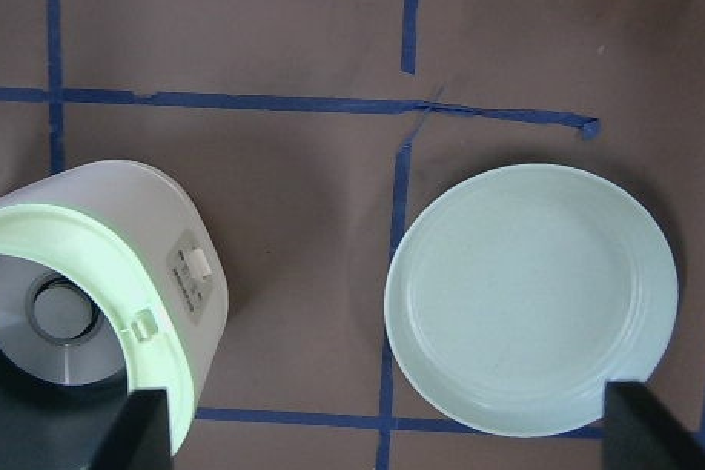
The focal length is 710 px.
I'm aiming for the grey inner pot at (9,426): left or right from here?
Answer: left
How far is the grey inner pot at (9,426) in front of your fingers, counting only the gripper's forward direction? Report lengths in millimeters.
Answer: around 260 mm
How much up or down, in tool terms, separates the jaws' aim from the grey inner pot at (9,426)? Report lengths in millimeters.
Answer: down by 145 mm
